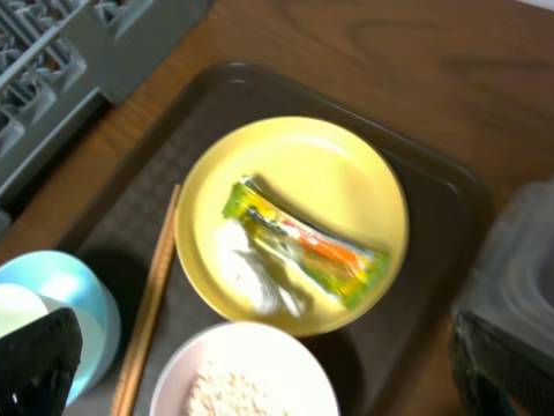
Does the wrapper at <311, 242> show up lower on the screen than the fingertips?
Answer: nope
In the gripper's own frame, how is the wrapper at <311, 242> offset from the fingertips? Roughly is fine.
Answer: right: 4 cm, down: 8 cm, forward: 19 cm
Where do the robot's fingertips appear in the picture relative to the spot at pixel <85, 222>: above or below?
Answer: below
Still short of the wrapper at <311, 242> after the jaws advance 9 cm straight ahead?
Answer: yep
